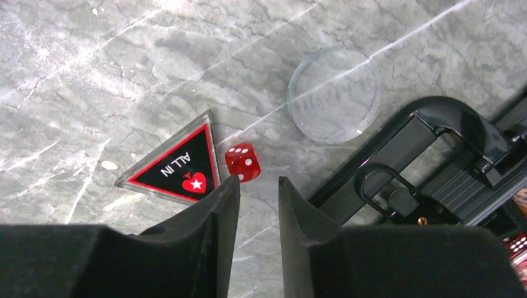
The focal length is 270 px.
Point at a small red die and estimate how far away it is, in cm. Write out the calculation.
Position in the image: (242, 162)
Opposite edges: (236, 145), (248, 181)
Span in pixels = √((248 − 236)² + (181 − 145)²) = 38 px
Physical span ≈ 2.4 cm
Distance from the camera = focal length × physical span / span in pixels = 270 × 2.4 / 38 = 17.1 cm
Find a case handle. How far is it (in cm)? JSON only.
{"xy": [457, 133], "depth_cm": 15.8}
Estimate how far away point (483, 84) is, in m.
0.180
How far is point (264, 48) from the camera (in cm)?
14.6
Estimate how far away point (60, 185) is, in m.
0.158
